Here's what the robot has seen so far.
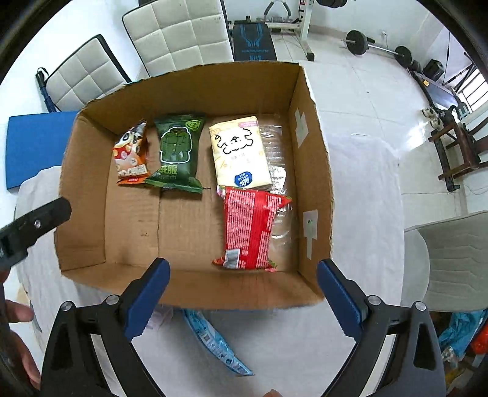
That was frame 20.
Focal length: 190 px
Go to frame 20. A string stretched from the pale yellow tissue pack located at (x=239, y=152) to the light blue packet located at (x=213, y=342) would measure 239 mm.
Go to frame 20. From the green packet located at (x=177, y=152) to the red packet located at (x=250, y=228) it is 122 mm.
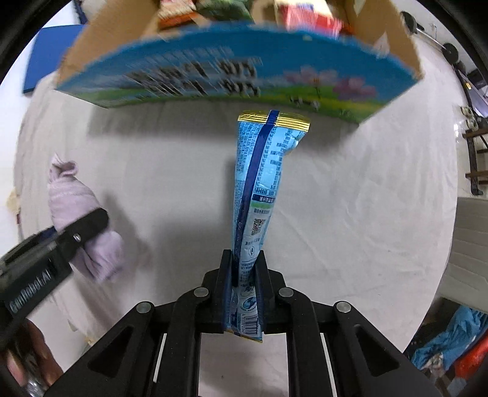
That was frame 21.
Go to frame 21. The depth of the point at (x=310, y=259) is 179 mm.
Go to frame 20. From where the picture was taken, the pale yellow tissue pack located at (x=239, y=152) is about 193 mm away.
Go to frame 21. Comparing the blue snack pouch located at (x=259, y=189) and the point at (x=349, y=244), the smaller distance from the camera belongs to the blue snack pouch located at (x=259, y=189).
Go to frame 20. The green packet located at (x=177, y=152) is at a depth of 207 mm.
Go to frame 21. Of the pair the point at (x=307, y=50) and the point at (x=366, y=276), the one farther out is the point at (x=366, y=276).
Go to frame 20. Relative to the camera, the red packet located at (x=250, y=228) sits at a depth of 181 mm.
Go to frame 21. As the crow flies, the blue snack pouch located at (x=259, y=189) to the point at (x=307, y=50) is 89 mm.
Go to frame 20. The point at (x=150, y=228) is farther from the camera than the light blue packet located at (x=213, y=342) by 37 mm.
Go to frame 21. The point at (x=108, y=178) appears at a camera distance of 212 mm.
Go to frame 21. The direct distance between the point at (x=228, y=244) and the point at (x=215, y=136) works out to 114 mm.
